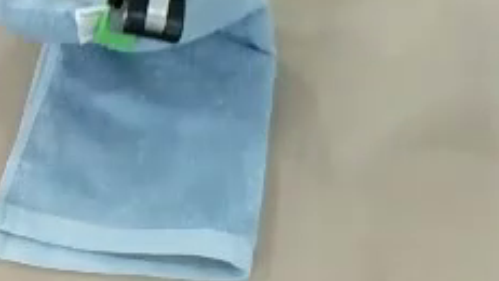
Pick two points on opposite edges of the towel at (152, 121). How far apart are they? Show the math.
Physical size ≈ 16.8 cm
Opposite edges: (23, 123), (269, 121)
Apparent size = √((269 − 23)² + (123 − 121)²) = 246 px
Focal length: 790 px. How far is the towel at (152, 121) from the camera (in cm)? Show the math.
Distance from the camera = focal length × physical size / apparent size = 790 × 16.8 / 246 = 54.0 cm
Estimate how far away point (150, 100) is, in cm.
53.8
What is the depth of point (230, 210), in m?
0.49
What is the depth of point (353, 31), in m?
0.59
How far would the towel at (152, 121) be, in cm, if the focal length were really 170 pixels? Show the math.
Distance from the camera = focal length × physical size / apparent size = 170 × 16.8 / 246 = 11.6 cm
